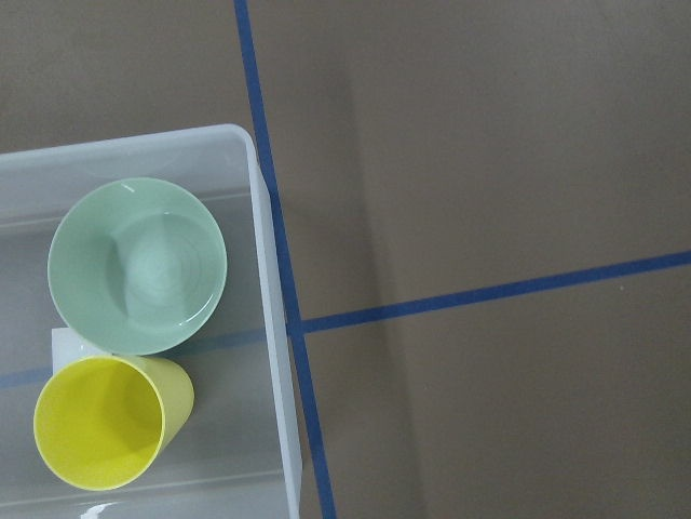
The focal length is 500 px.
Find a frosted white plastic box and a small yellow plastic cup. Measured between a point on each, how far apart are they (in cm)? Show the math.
Frosted white plastic box: pixel (231, 464), depth ≈ 36.4 cm
Small yellow plastic cup: pixel (109, 413), depth ≈ 35.3 cm
Gap in the image plane ≈ 9.2 cm
Depth gap = 36.4 - 35.3 = 1.1 cm
Total distance = √(gap in the image plane² + depth gap²) = √(9.2² + 1.1²) = 9.3 cm
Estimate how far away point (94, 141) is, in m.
0.390
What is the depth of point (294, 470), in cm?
29.2
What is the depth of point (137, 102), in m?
0.392
